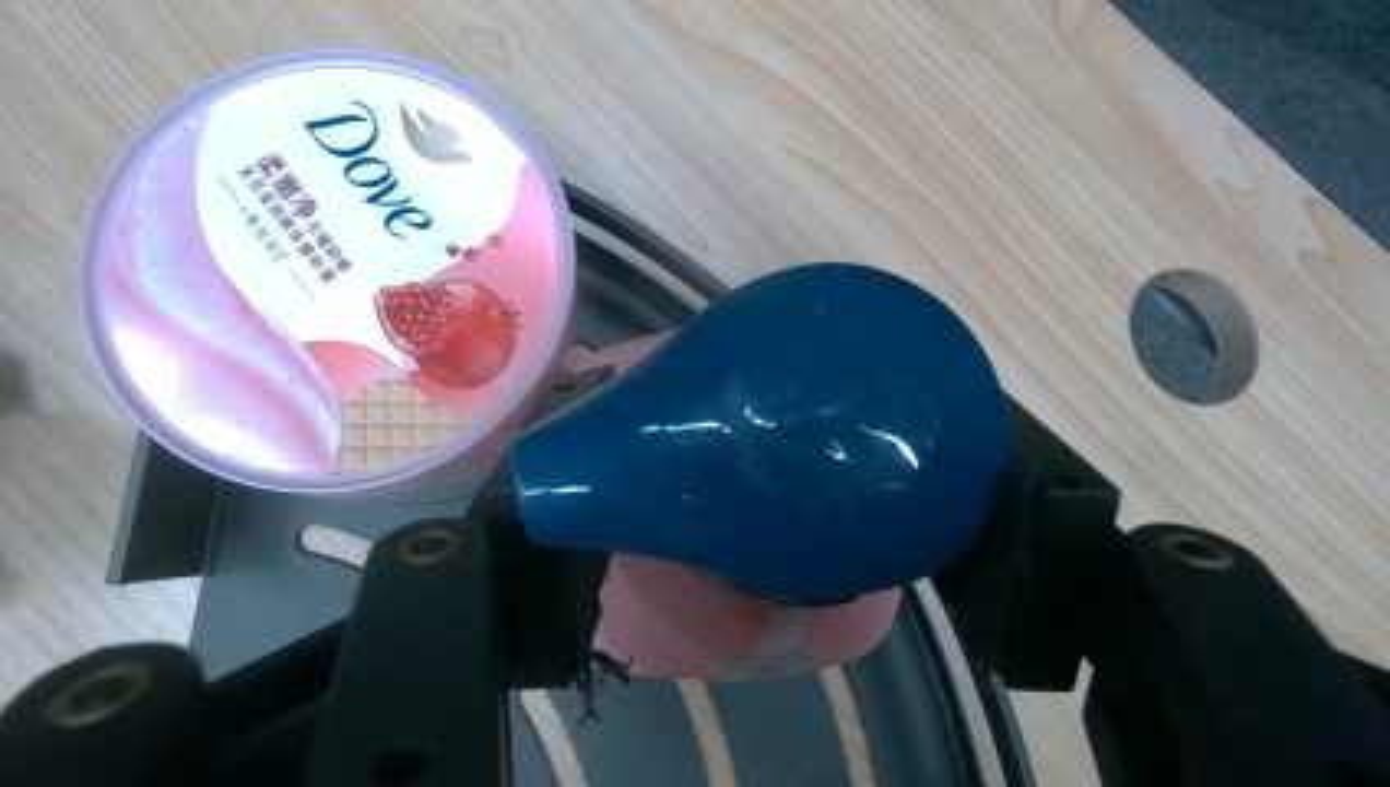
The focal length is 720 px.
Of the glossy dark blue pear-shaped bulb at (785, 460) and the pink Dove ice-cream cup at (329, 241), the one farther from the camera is the pink Dove ice-cream cup.
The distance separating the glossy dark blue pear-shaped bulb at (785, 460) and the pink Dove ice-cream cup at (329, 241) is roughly 12 centimeters.
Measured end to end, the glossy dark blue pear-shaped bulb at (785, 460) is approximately 5 centimeters.
